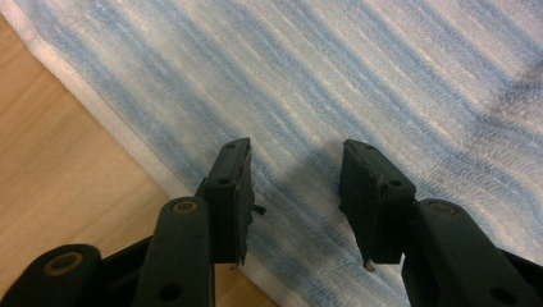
Where along the depth axis is the point at (430,212), counting from the camera, in centimeters? Number only.
Answer: 6.9
the depth at the point at (282,292), in centimeters? Number only.
Answer: 11.7
In this image, which is closer: the point at (486,120) or the point at (343,197)?
Answer: point at (343,197)
How far from the camera would you say the point at (155,201) is, in centimeters? Number only.
Answer: 11.3
Please report the distance between the lens and the point at (83,216). In centimeters, please. Number only.
Answer: 11.1
Say whether the point at (37,150) is located less than 15 cm from the camera that shot this. Reply YES or NO.
Answer: YES
